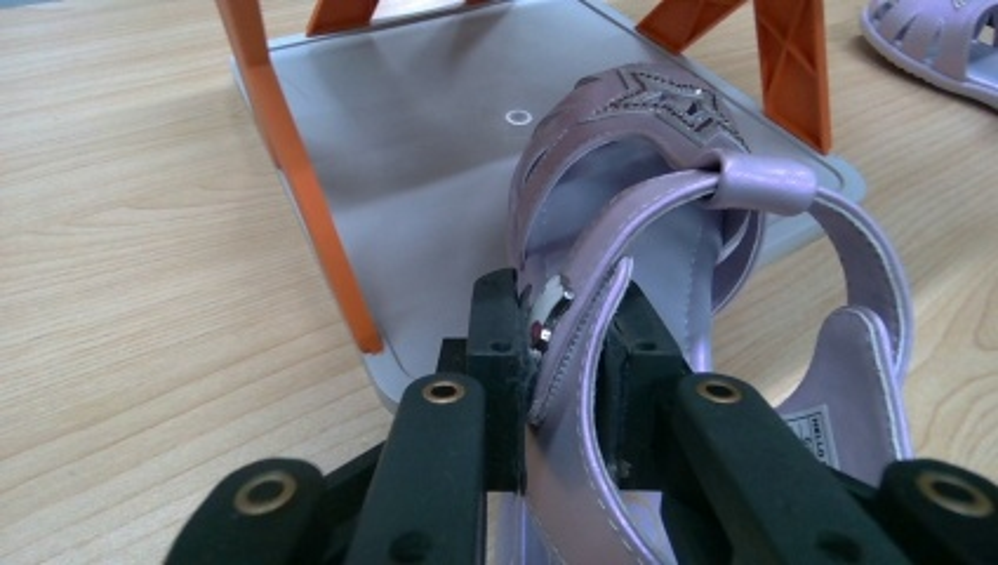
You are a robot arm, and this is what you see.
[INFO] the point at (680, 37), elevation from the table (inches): 0.8
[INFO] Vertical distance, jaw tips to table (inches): 2.7
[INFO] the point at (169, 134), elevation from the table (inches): 0.0
